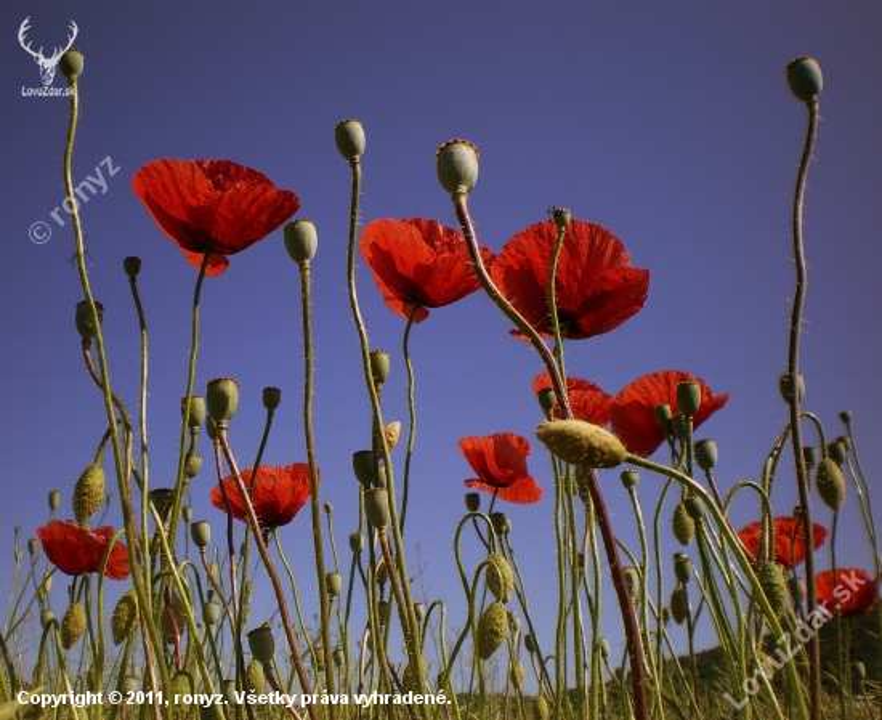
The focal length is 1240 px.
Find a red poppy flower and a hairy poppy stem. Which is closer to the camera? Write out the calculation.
Red poppy flower: at (212, 206), depth ≈ 52.6 cm
Hairy poppy stem: at (316, 483), depth ≈ 41.9 cm
Comparison: 41.9 < 52.6
Closer to the camera: hairy poppy stem
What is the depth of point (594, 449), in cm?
31.4
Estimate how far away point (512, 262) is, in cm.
54.5
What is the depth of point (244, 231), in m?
0.538
